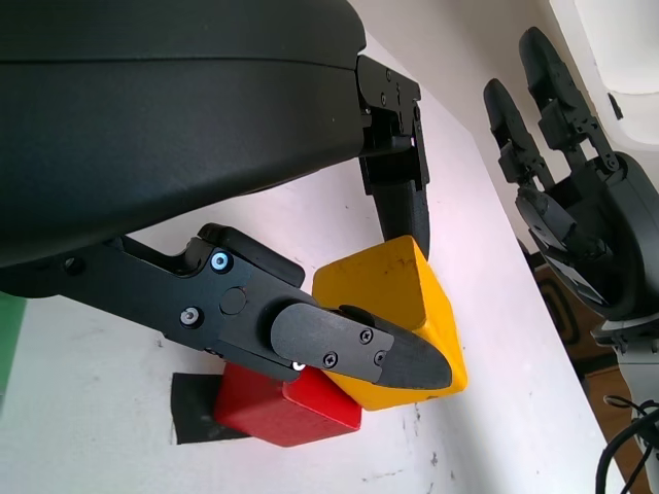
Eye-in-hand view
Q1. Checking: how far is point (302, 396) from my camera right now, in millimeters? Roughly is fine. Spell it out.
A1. One hundred forty-five millimetres

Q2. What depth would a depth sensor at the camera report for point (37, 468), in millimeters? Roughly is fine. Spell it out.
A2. One hundred twenty millimetres

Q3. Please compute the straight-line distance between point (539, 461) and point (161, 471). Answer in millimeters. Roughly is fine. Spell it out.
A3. Three hundred thirty-six millimetres

